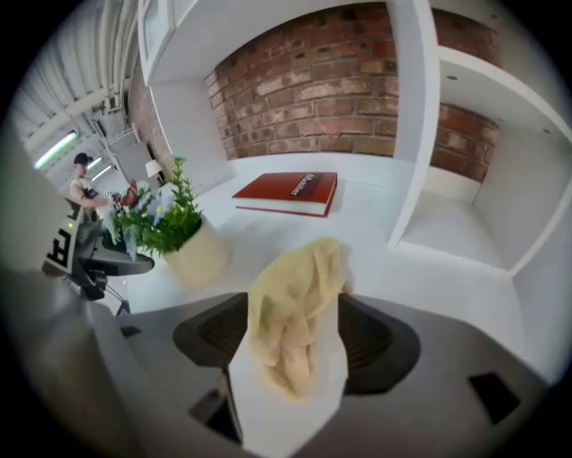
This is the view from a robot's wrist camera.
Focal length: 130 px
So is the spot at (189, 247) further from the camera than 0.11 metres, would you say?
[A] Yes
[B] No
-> [A] Yes
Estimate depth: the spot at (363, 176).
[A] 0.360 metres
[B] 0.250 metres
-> [A] 0.360 metres
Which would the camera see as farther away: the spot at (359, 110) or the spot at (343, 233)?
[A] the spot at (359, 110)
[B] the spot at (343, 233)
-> [A] the spot at (359, 110)
